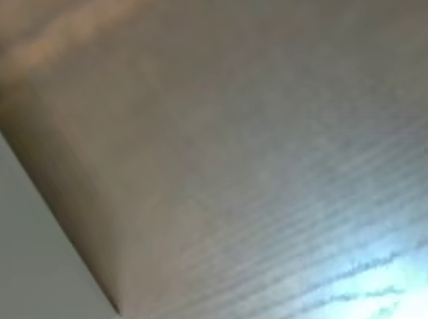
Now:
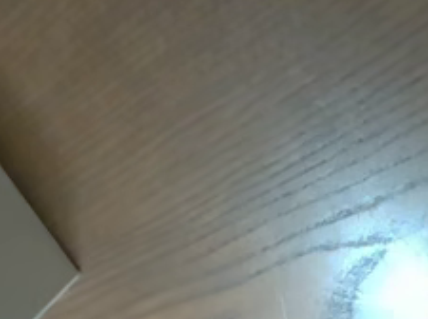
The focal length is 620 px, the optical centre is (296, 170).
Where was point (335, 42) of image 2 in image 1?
[358, 116]
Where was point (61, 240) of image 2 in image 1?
[104, 285]
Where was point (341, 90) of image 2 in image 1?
[362, 157]
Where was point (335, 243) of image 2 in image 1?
[354, 294]
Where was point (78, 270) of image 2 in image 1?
[118, 314]
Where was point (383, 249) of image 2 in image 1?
[397, 300]
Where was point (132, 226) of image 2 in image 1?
[170, 274]
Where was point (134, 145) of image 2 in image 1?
[176, 201]
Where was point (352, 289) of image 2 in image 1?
out of view
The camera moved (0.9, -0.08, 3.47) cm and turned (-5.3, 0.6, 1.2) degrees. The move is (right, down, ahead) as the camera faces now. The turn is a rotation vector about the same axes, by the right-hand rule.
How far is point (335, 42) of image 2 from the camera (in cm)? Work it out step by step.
In image 1: (358, 116)
Lens distortion: small
Corrected for the turn = (358, 116) rotated by (5.3, -0.6, -1.2) degrees = (350, 56)
Shift in x = 350 - 335 = 15 px
Pixels from centre = 350 - 296 = 54 px
Depth = (focal length * move right - pixels from centre * move ahead) / shift = (620 * 0.9 - 54 * 3.47) / 15 = (558 - 187.38) / 15 = 370.62 / 15 = 24.7 cm
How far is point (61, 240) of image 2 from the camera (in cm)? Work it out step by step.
In image 1: (104, 285)
Lens distortion: small
Corrected for the turn = (104, 285) rotated by (5.3, -0.6, -1.2) degrees = (101, 231)
Shift in x = 101 - 61 = 40 px
Pixels from centre = 101 - 296 = -195 px
Depth = (focal length * move right - pixels from centre * move ahead) / shift = (620 * 0.9 - (-195) * 3.47) / 40 = (558 - (-676.65)) / 40 = 1234.65 / 40 = 30.9 cm
